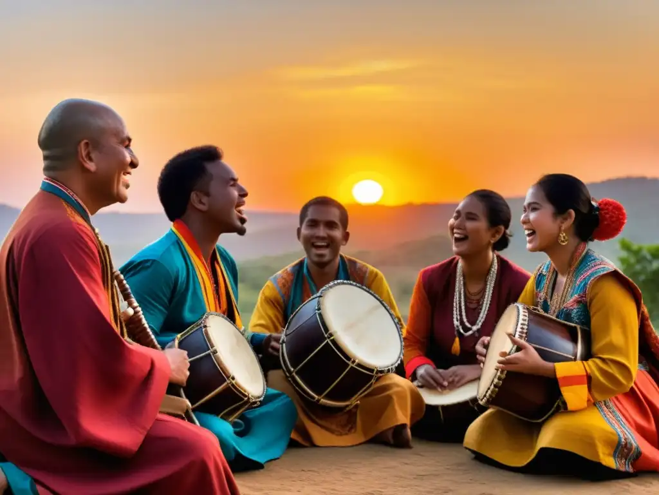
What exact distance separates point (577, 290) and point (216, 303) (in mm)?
2097

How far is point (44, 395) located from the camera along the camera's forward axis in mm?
3252

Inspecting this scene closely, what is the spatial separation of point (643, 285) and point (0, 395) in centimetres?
1369

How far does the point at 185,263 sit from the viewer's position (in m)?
5.06

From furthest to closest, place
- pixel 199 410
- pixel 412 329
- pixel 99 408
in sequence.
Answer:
pixel 412 329
pixel 199 410
pixel 99 408

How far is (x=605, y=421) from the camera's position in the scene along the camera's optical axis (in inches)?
182

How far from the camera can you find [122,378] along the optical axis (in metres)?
3.27

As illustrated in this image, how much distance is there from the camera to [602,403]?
472 cm

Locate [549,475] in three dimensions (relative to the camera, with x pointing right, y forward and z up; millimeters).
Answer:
(1198, 4719, -1240)

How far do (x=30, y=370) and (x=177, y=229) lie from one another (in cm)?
208

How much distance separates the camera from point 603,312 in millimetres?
4688

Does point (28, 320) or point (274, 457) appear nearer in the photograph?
point (28, 320)

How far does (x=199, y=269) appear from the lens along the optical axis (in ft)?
16.8

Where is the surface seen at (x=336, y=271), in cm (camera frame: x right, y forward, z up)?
(5, 624, -17)

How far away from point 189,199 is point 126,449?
229 centimetres

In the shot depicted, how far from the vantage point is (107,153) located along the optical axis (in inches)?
140

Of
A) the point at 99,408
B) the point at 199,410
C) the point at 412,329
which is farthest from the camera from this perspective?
the point at 412,329

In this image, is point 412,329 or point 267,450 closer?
point 267,450

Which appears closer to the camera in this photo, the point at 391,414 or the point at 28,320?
the point at 28,320

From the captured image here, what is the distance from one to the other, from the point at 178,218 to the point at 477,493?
93.3 inches

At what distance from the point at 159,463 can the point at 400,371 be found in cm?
312

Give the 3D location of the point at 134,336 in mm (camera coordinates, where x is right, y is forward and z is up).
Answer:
(-854, 3809, -388)

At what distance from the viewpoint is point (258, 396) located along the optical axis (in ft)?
15.6
